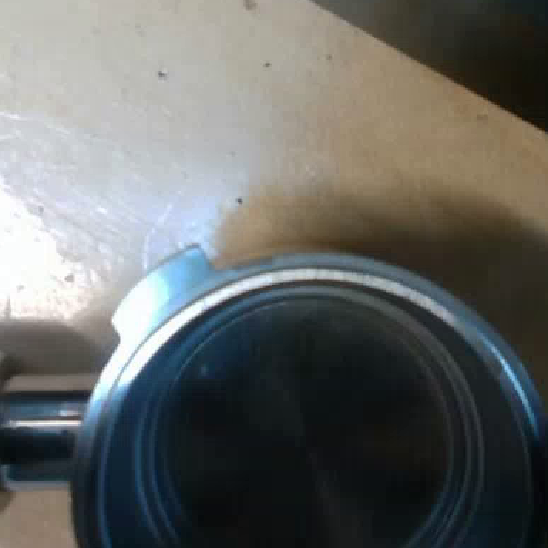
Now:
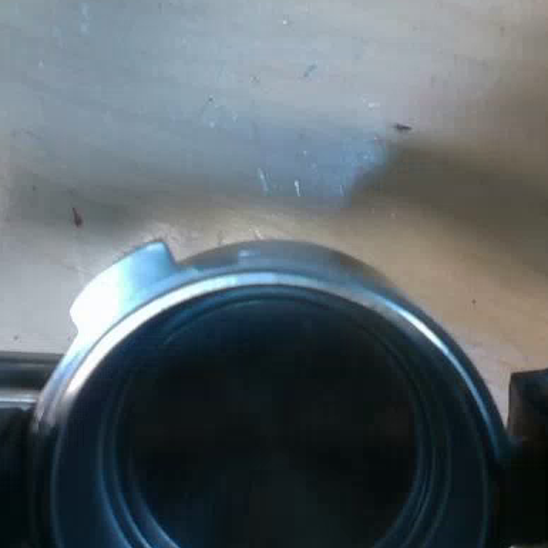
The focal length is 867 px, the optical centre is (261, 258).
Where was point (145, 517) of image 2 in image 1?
moved
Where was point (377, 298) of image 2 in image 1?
moved
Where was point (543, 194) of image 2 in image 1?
out of view
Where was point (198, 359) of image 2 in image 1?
moved
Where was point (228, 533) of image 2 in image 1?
moved
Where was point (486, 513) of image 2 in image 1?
on the gripper
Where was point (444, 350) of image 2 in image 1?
on the gripper
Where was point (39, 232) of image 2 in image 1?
out of view
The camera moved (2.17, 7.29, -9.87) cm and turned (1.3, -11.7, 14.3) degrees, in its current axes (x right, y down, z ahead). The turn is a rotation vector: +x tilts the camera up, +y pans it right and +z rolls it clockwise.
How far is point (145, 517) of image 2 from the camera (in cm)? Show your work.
In image 1: it moved, so can't triangulate
Depth ≈ 11.9 cm
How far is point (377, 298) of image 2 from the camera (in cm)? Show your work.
In image 1: it moved, so can't triangulate
Depth ≈ 10.4 cm
